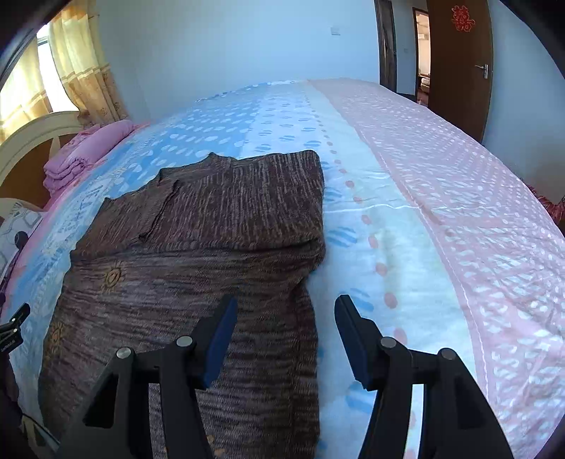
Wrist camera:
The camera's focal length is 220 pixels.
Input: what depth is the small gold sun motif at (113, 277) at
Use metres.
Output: Approx. 0.214 metres.
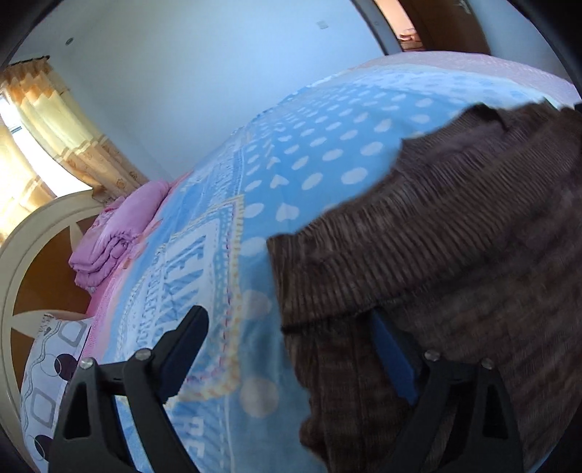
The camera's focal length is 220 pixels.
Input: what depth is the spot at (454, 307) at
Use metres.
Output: Approx. 0.090 metres.
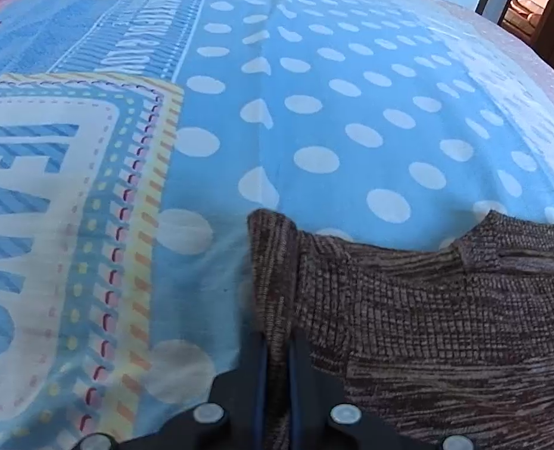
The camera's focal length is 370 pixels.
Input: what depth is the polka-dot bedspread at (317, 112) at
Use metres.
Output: Approx. 0.285 metres.
